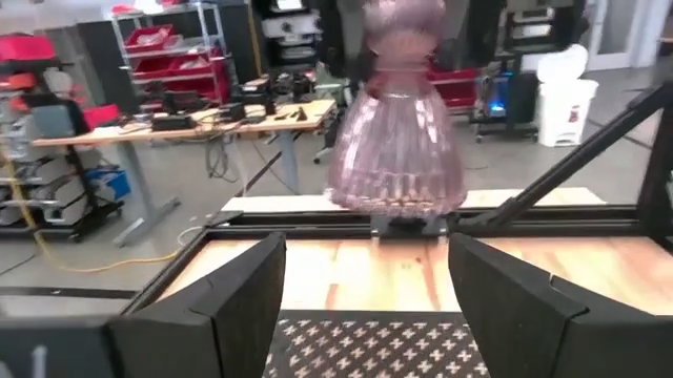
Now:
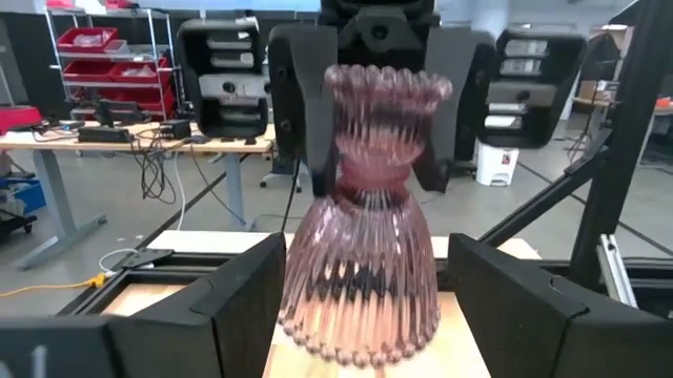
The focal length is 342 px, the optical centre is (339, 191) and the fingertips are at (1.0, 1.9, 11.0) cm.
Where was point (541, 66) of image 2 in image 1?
out of view
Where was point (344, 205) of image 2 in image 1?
[377, 96]
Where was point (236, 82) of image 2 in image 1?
[291, 22]
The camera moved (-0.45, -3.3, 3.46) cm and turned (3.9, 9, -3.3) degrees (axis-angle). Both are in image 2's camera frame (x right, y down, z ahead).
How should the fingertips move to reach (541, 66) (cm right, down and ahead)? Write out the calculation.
Same point in image 1: out of view, so can't triangulate
Depth ≈ 16.2 cm
Right of the camera ≈ 9.7 cm
Down from the camera ≈ -6.0 cm
From the fingertips = (right, down, depth) − fingertips = (9.7, -6.0, 16.2) − (1.0, 1.9, 11.0) = (8.7, -7.9, 5.2) cm
Is that point where the fingertips would close? no
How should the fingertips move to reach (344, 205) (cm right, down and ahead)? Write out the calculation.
Same point in image 1: (377, 96)
Lens distortion: small
Corrected for the turn = (377, 96) rotated by (-3.9, -9, 3.3) degrees = (328, 122)
Shift in y = 122 − 205 = -83 px
Pixels from centre = 122 − 191 = -69 px
Depth = (focal length × move down − pixels from centre × move ahead) ÷ shift = (342 × (-3.3) − (-69) × 3.46) ÷ (-83) = (-1128.6 − (-238.74)) ÷ (-83) = -889.86 ÷ (-83) = 10.7 cm
Right of the camera = (x − centre x) × depth ÷ focal length = (344 − 339) × 10.7 ÷ 342 = 0.2 cm
Down from the camera = (y − centre y) × depth ÷ focal length = (205 − 191) × 10.7 ÷ 342 = 0.4 cm
From the fingertips = (right, down, depth) − fingertips = (0.2, 0.4, 10.7) − (1.0, 1.9, 11.0) = (-0.8, -1.5, -0.3) cm
Is that point where the fingertips would close? maybe
